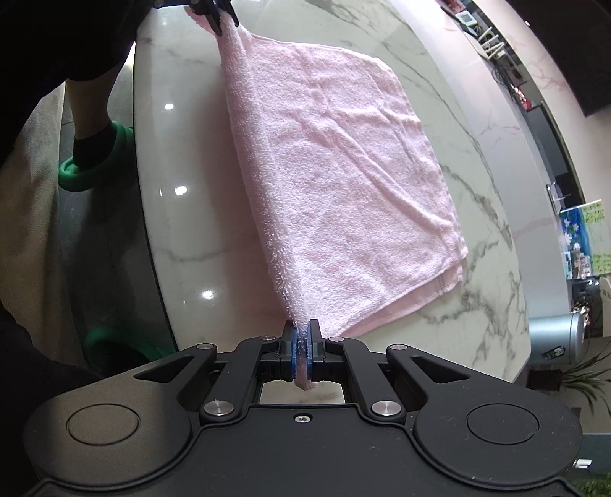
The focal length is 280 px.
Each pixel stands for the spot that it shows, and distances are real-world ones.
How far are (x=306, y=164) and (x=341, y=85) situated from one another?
116mm

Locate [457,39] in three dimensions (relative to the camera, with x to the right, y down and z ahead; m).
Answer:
(0.840, -1.178, 1.039)

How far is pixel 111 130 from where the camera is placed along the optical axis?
1.419ft

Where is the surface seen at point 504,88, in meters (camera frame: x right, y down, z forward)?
(1.061, -0.888, 1.023)

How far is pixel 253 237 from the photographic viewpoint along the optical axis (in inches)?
8.72

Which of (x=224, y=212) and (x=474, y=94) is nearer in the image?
(x=224, y=212)

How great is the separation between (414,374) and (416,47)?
2.035 feet

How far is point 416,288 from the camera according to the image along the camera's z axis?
0.888 feet

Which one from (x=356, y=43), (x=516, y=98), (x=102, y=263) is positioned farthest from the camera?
(x=516, y=98)

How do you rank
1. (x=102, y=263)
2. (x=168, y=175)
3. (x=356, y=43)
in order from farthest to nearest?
(x=102, y=263), (x=356, y=43), (x=168, y=175)

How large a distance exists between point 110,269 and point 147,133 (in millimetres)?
493

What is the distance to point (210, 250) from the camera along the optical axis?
205mm

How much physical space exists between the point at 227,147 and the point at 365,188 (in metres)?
0.126

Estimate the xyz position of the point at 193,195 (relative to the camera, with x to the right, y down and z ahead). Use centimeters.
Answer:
(-8.4, -4.8, 20.7)

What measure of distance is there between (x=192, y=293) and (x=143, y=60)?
0.234 m

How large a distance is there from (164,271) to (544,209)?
59.12 inches

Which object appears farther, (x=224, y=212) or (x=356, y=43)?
(x=356, y=43)

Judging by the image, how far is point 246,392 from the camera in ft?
0.209

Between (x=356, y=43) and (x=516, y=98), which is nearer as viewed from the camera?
(x=356, y=43)

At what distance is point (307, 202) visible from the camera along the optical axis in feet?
0.688

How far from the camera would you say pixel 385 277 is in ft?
0.832

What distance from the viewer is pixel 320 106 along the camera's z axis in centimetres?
23.1

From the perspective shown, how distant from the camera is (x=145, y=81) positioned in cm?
20.0
